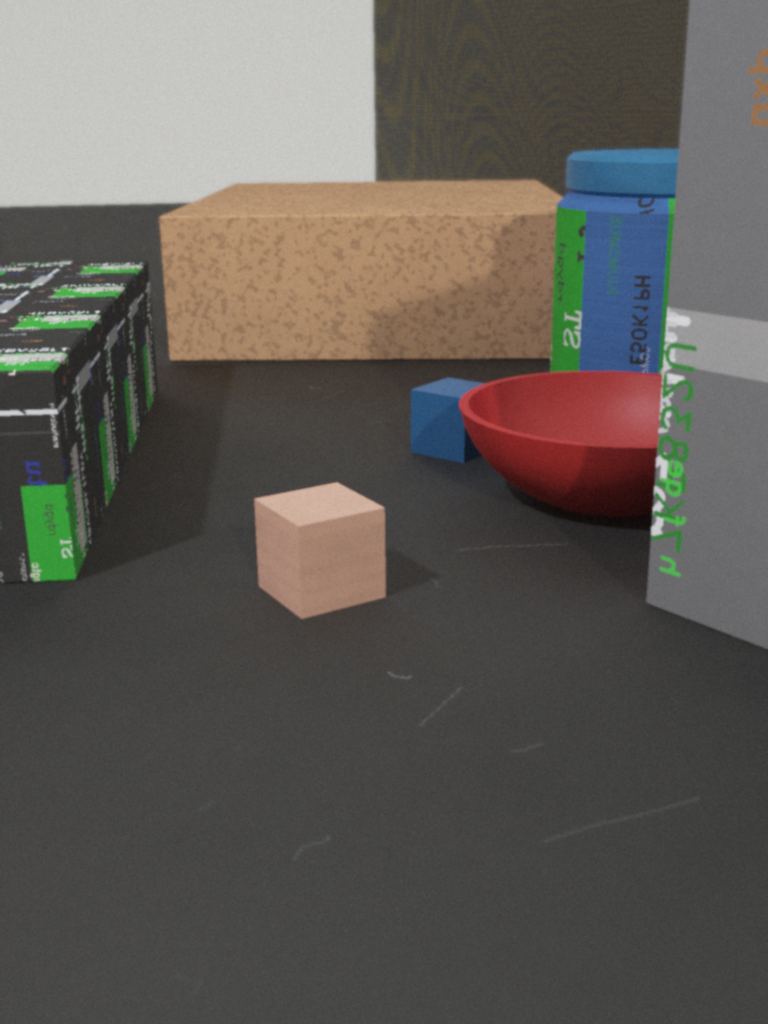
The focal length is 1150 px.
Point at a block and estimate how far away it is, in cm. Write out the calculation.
Position in the image: (320, 548)
Opposite edges: (257, 554), (384, 547)
Size in pixels = √((384 - 257)² + (554 - 547)²) = 127 px
Physical size ≈ 3.5 cm
Depth = focal length · physical size / size in pixels = 1150 · 3.5 / 127 = 31.7 cm
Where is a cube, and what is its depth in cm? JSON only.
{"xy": [441, 421], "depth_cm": 41.7}
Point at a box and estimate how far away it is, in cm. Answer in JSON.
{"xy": [362, 271], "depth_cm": 56.6}
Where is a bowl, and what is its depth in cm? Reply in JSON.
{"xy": [576, 419], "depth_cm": 41.1}
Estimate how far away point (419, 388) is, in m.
0.42
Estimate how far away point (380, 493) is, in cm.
38.5
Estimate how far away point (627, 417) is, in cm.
40.9
